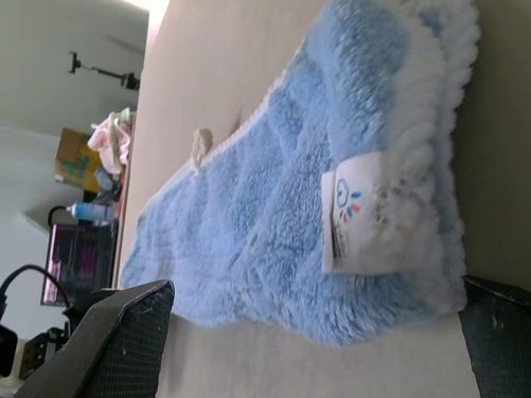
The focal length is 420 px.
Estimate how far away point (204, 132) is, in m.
0.281
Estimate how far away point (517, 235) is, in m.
0.086
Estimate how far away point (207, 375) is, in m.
0.266
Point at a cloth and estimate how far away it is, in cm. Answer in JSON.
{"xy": [202, 233], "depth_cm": 23.7}
